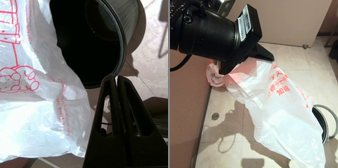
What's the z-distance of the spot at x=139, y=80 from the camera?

approximately 70.3 cm

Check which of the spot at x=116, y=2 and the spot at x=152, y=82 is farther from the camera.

the spot at x=152, y=82

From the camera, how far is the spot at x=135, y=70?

approximately 68.9 cm

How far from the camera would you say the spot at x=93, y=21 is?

approximately 65.8 cm

